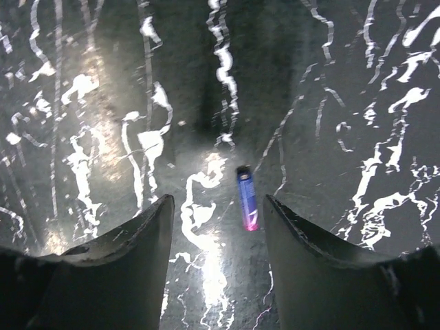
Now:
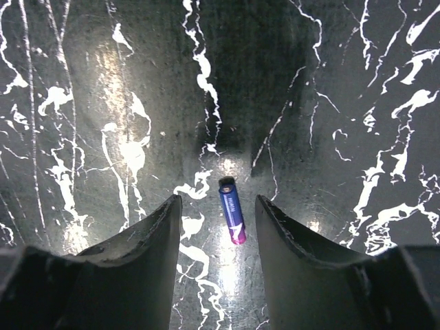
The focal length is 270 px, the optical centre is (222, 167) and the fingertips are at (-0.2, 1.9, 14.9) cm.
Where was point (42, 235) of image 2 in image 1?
[53, 224]
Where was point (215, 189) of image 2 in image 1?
[228, 178]
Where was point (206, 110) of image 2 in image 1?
[223, 102]
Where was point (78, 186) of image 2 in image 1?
[94, 174]
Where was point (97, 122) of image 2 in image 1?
[119, 111]
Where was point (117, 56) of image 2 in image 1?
[145, 48]
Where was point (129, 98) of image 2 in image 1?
[152, 88]
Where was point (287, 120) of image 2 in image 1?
[297, 113]
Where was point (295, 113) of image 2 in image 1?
[305, 106]
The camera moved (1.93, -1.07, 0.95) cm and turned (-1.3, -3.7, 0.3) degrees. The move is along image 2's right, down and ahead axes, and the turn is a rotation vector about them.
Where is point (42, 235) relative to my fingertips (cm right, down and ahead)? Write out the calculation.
Same point in image 1: (53, 224)
Lens distortion: small
Without the rotation = (53, 224) rotated by (1.3, 3.7, -0.3) degrees = (77, 216)
Parallax in x = 77 - 42 = 35 px
Pixels from centre = 77 - 222 = -145 px
Depth = (focal length * move right - pixels from centre * move ahead) / parallax = (270 * 1.93 - (-145) * 0.95) / 35 = (521.1 - (-137.75)) / 35 = 658.85 / 35 = 18.8 cm
Right of the camera: about -12.7 cm
Down from the camera: about 4.8 cm
Offset = (right, down, depth) - fingertips = (-12.7, 4.8, 18.8) - (-0.2, 1.9, 14.9) = (-12.5, 2.9, 3.9) cm
Is that point where the fingertips would close? no
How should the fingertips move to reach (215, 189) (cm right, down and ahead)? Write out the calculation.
Same point in image 1: (228, 178)
Lens distortion: small
Without the rotation = (228, 178) rotated by (1.3, 3.7, -0.3) degrees = (246, 172)
Parallax in x = 246 - 215 = 31 px
Pixels from centre = 246 - 222 = 24 px
Depth = (focal length * move right - pixels from centre * move ahead) / parallax = (270 * 1.93 - 24 * 0.95) / 31 = (521.1 - 22.8) / 31 = 498.3 / 31 = 16.1 cm
Right of the camera = (x - centre x) * depth / focal length = (215 - 222) * 16.1 / 270 = -0.4 cm
Down from the camera = (y - centre y) * depth / focal length = (189 - 167) * 16.1 / 270 = 1.3 cm
Offset = (right, down, depth) - fingertips = (-0.4, 1.3, 16.1) - (-0.2, 1.9, 14.9) = (-0.2, -0.6, 1.2) cm
Is that point where the fingertips would close? maybe
